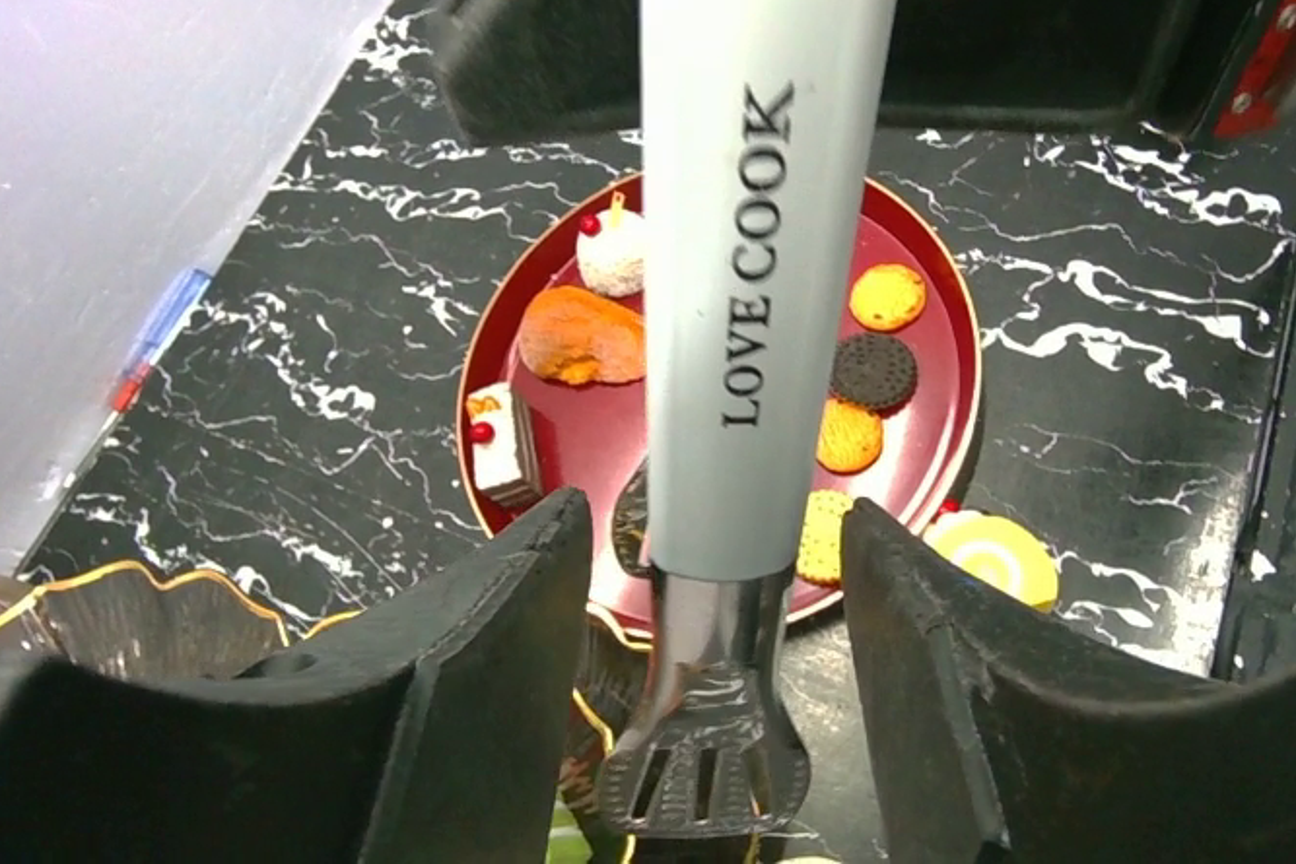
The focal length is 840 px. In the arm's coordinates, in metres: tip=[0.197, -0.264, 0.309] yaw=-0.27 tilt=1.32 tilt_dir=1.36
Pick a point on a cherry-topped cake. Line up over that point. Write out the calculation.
Cherry-topped cake: pixel (609, 251)
Going straight down, the gripper lands at: (851, 694)
Offset right in the image ≈ -0.129 m
Offset up in the image ≈ 0.258 m
Image right, in the arm's axes = (cos(yaw), sin(yaw)) = (cos(-0.27), sin(-0.27)) = (0.964, -0.267)
Image up, in the arm's axes = (-sin(yaw), cos(yaw)) = (0.267, 0.964)
Move = offset right × image right + offset up × image up = -0.129 × (0.964, -0.267) + 0.258 × (0.267, 0.964) = (-0.055, 0.283) m
Target = tip + move = (0.197, -0.264) + (-0.055, 0.283) = (0.142, 0.019) m
Distance to move = √((-0.055)² + 0.283²) = 0.288 m
Lined up before the move (within 0.02 m)? 0.288 ≥ 0.02, so no
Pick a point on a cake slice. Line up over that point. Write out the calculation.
Cake slice: pixel (500, 443)
Going straight down, the gripper lands at: (851, 694)
Offset right in the image ≈ -0.184 m
Offset up in the image ≈ 0.133 m
Image right, in the arm's axes = (cos(yaw), sin(yaw)) = (cos(-0.27), sin(-0.27)) = (0.964, -0.267)
Image up, in the arm's axes = (-sin(yaw), cos(yaw)) = (0.267, 0.964)
Move = offset right × image right + offset up × image up = -0.184 × (0.964, -0.267) + 0.133 × (0.267, 0.964) = (-0.142, 0.177) m
Target = tip + move = (0.197, -0.264) + (-0.142, 0.177) = (0.055, -0.087) m
Distance to move = √((-0.142)² + 0.177²) = 0.227 m
Lined up before the move (within 0.02 m)? 0.227 ≥ 0.02, so no
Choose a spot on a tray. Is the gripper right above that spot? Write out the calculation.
Tray: pixel (597, 426)
Going straight down, the gripper lands at: (851, 694)
Offset right in the image ≈ -0.141 m
Offset up in the image ≈ 0.154 m
Image right, in the arm's axes = (cos(yaw), sin(yaw)) = (cos(-0.27), sin(-0.27)) = (0.964, -0.267)
Image up, in the arm's axes = (-sin(yaw), cos(yaw)) = (0.267, 0.964)
Move = offset right × image right + offset up × image up = -0.141 × (0.964, -0.267) + 0.154 × (0.267, 0.964) = (-0.095, 0.186) m
Target = tip + move = (0.197, -0.264) + (-0.095, 0.186) = (0.102, -0.078) m
Distance to move = √((-0.095)² + 0.186²) = 0.209 m
Lined up (within 0.02 m)? 0.209 ≥ 0.02, so no
